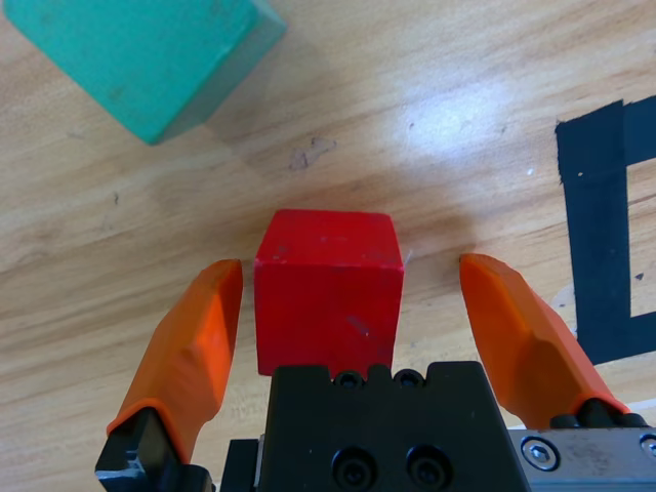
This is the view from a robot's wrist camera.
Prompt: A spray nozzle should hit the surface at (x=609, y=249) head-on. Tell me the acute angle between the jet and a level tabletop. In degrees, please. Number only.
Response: 90

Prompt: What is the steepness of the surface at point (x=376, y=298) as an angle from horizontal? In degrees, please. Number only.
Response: 1

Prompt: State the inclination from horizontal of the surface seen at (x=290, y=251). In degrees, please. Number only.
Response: 90

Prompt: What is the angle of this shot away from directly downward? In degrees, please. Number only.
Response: 25

